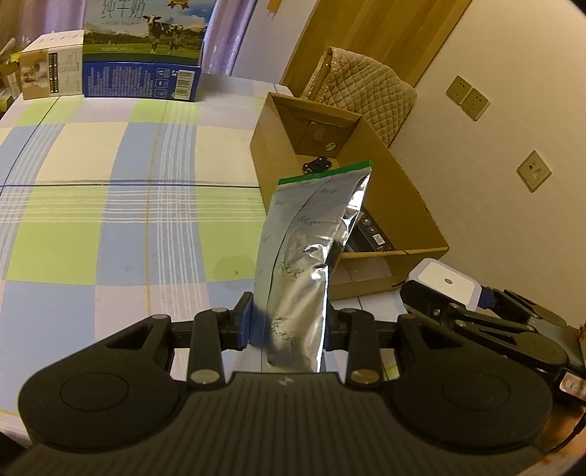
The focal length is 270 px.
camera range to pixel x=424, y=325 - 0.08 m.
the foil pouch at x=311, y=238 camera range - 0.13 m.
sensor-to-checked tablecloth at x=110, y=205 distance - 0.35 m.
straight-line distance the checked tablecloth at x=110, y=205 to the foil pouch at x=311, y=238 - 0.35 m.
farther from viewpoint pixel x=171, y=171 vs pixel x=513, y=222 - Pixel x=513, y=222.
pixel x=497, y=248 range from camera - 0.64 m.
distance pixel x=316, y=267 to pixel x=195, y=274 - 0.26 m.
sensor-to-pixel x=316, y=267 distance - 0.13 m.
